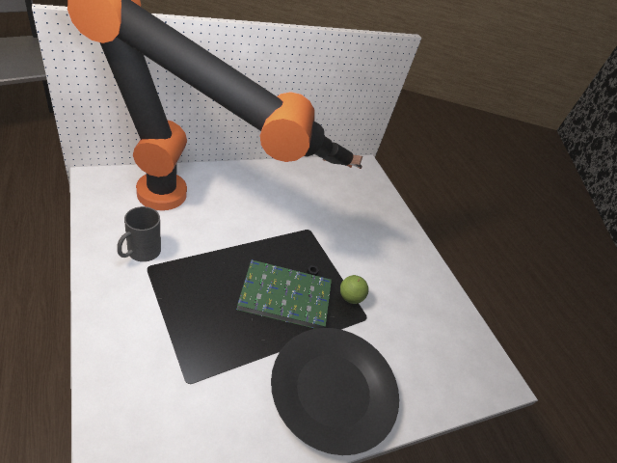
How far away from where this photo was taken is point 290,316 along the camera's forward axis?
1005 millimetres

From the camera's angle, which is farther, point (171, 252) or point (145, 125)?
point (171, 252)

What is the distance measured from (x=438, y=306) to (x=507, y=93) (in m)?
3.355

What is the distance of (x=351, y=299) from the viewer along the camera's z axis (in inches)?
41.61

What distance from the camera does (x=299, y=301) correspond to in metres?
1.039

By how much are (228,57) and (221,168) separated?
13.08 inches

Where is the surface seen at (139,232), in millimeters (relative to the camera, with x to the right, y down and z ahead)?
(-370, 3, 979)

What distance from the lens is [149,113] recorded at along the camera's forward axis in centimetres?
100.5

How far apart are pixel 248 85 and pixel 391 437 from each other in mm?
746

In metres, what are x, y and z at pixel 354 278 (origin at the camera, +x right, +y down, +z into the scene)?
(0.109, 0.111, 1.067)

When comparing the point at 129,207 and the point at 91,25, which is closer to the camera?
the point at 91,25

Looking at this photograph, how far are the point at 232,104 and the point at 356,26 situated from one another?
316.3 cm

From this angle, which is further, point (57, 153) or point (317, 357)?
point (57, 153)

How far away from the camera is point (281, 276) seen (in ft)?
3.540

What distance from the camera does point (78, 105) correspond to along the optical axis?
1.096m

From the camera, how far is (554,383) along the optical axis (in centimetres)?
212.0

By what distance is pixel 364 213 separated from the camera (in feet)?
4.395
